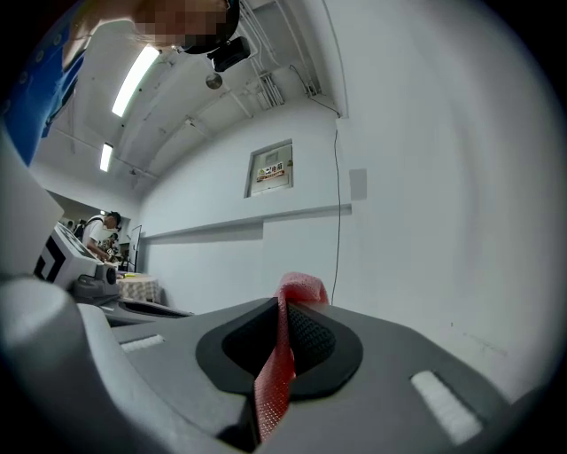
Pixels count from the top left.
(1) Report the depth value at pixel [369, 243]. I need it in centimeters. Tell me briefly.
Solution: In this image, the depth of pixel [369, 243] is roughly 68.5 centimeters.
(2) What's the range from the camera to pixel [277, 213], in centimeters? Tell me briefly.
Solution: From the viewpoint of this photo, pixel [277, 213] is 97.4 centimeters away.
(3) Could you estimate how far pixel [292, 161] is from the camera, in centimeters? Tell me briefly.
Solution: The z-distance from the camera to pixel [292, 161] is 106.6 centimeters.
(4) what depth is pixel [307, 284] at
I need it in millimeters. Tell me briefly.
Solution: From the viewpoint of this photo, pixel [307, 284] is 106 millimeters away.
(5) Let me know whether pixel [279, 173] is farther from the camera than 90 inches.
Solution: no
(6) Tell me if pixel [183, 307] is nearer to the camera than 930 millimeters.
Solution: no
